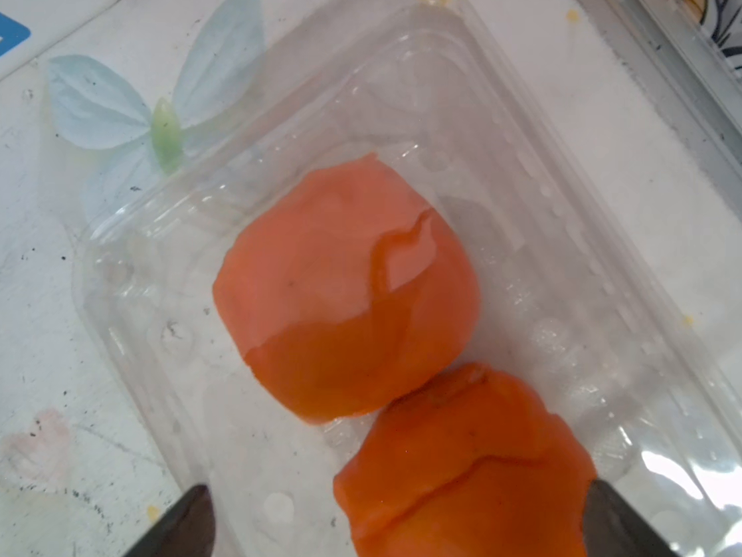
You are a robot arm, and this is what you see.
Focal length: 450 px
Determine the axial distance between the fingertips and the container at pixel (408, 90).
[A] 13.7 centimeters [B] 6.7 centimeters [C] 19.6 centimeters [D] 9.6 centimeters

A

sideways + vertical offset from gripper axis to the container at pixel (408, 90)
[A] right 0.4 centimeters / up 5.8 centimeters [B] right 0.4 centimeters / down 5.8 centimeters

A

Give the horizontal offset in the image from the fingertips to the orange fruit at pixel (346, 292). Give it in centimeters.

Left 1.5 centimeters.

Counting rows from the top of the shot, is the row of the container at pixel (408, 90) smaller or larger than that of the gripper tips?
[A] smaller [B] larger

A

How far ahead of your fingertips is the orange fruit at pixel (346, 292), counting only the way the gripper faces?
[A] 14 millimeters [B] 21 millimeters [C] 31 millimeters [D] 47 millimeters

D

